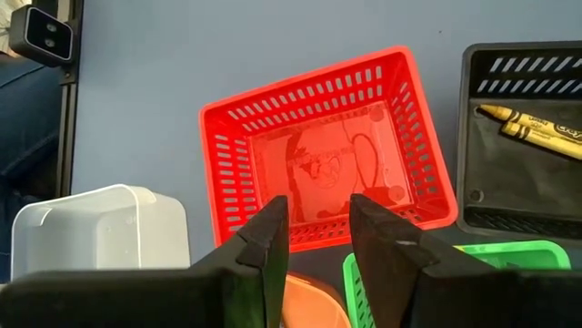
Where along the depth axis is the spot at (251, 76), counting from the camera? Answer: The spot at (251, 76) sits 27.6 cm from the camera.
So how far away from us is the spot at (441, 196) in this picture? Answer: From the lens, the spot at (441, 196) is about 17.0 cm away.
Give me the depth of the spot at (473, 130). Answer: The camera's distance to the spot at (473, 130) comes out to 21.5 cm.
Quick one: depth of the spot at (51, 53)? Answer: The camera is separated from the spot at (51, 53) by 31.1 cm.
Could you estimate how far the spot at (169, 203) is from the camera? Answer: The depth of the spot at (169, 203) is 25.4 cm.
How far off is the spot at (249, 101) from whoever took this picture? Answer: The image puts the spot at (249, 101) at a depth of 21.6 cm.
